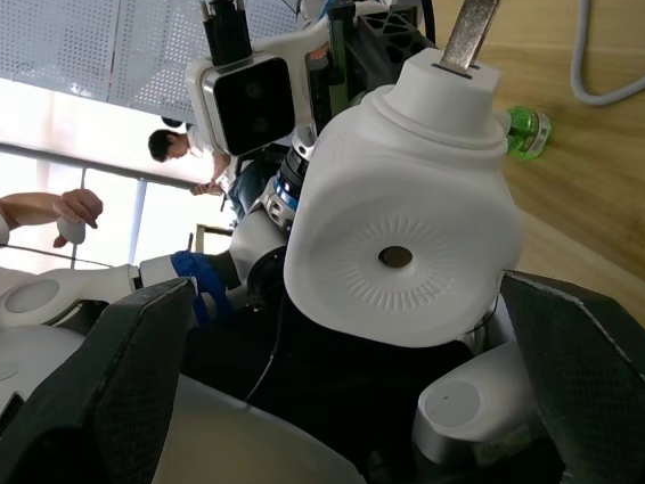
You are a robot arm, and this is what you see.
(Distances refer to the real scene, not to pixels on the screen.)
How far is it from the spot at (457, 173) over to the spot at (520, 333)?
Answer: 4 cm.
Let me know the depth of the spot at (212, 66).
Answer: 21 cm.
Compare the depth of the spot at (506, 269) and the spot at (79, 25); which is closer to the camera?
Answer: The spot at (506, 269).
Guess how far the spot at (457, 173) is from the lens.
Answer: 10 cm.
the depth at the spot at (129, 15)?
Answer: 124 cm.
